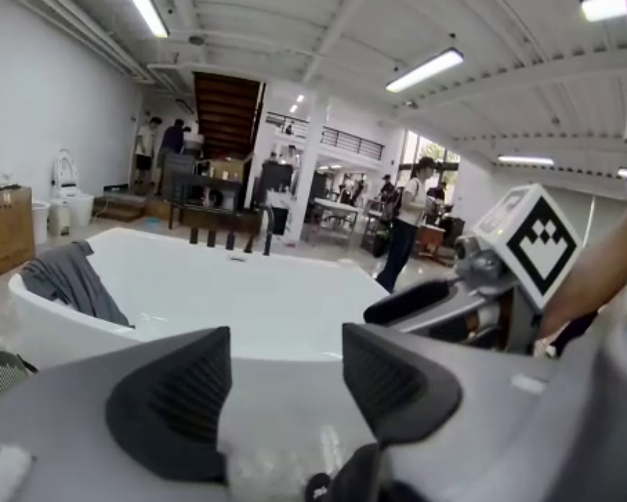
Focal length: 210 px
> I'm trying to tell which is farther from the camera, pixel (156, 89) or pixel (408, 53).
It would be pixel (156, 89).
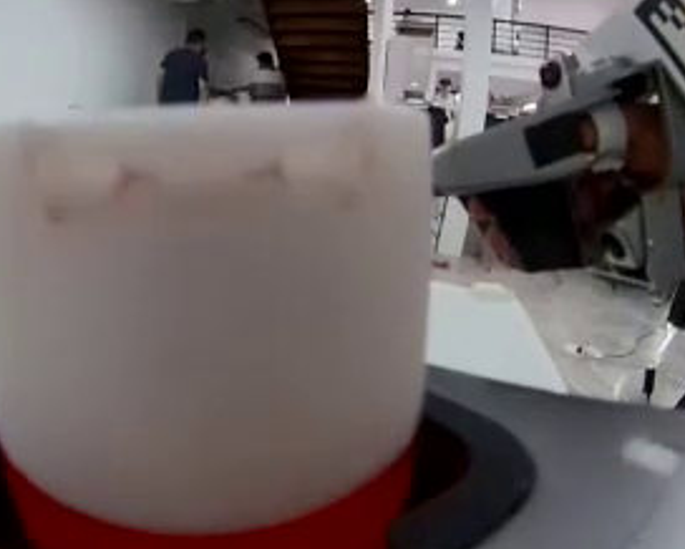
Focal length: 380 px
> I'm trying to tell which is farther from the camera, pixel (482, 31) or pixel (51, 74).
It would be pixel (482, 31).
